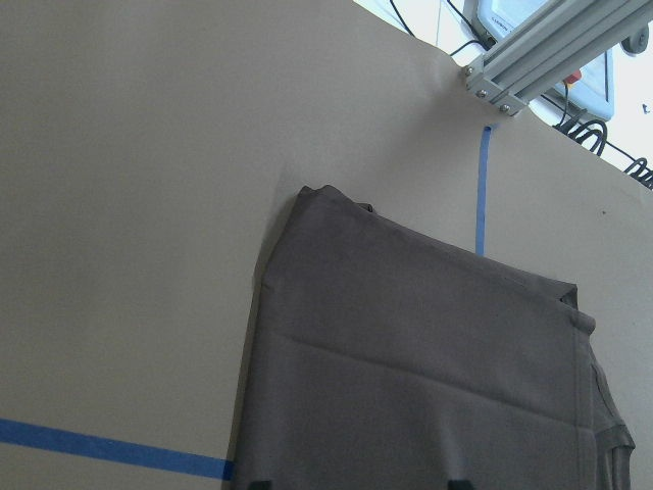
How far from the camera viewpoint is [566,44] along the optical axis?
1.345ft

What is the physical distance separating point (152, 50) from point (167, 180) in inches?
3.80

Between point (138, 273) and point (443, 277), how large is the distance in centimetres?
23.6

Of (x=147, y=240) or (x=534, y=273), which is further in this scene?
(x=534, y=273)

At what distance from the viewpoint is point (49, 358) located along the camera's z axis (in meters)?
0.242

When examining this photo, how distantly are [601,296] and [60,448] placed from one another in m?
0.490

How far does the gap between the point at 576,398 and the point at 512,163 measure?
0.758ft

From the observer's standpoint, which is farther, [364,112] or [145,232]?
[364,112]

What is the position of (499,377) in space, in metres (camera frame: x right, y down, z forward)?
(0.141, 0.105, 0.387)

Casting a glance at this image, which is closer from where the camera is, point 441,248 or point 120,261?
point 120,261

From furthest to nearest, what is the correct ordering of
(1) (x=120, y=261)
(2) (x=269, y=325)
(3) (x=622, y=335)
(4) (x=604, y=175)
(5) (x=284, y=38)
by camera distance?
1. (4) (x=604, y=175)
2. (3) (x=622, y=335)
3. (5) (x=284, y=38)
4. (2) (x=269, y=325)
5. (1) (x=120, y=261)

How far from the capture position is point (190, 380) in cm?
27.2

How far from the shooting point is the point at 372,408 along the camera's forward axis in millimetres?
323

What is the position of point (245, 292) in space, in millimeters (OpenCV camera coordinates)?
(-52, 29, 304)

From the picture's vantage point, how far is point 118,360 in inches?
10.14

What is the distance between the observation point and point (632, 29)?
388mm

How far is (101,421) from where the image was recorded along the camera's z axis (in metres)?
0.245

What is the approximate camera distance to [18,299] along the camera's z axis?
243 mm

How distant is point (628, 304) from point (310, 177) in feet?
1.264

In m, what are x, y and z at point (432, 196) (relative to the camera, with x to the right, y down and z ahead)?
(0.091, -0.045, 0.413)

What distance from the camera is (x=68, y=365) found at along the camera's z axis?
24.6cm

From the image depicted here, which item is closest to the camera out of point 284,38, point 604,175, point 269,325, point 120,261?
point 120,261

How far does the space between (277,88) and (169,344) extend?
20.9 cm
